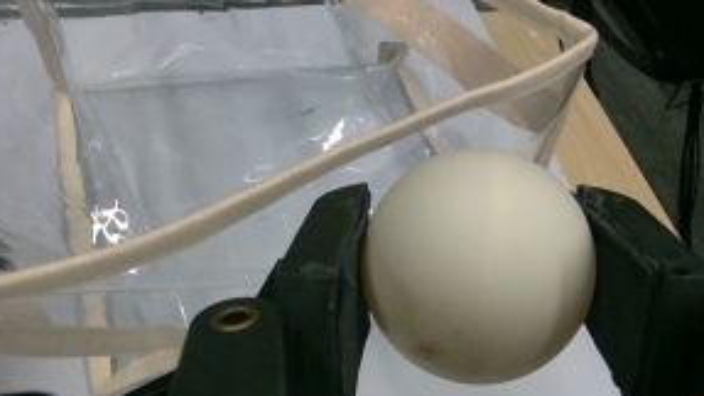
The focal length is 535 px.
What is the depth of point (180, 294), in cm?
31.1
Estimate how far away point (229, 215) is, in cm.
14.5
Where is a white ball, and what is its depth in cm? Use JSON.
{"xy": [477, 264], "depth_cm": 7.9}
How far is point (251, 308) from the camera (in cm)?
7.0
